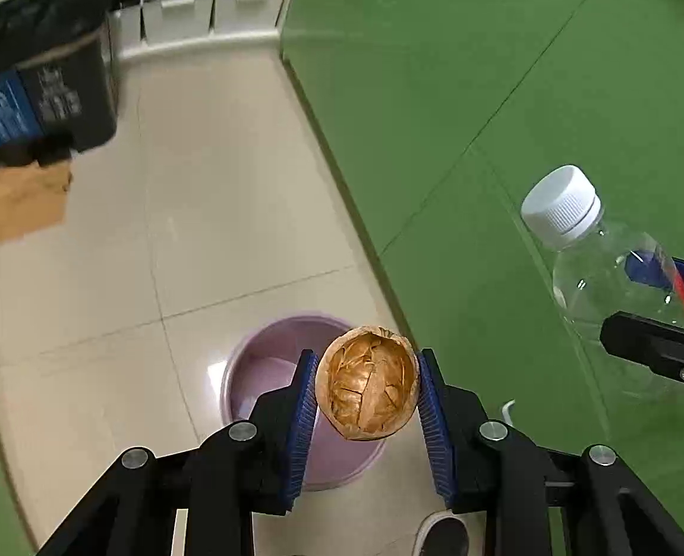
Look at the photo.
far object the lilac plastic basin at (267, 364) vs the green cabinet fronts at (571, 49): The lilac plastic basin.
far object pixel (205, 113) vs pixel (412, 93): Pixel (205, 113).
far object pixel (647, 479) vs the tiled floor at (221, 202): The tiled floor at (221, 202).
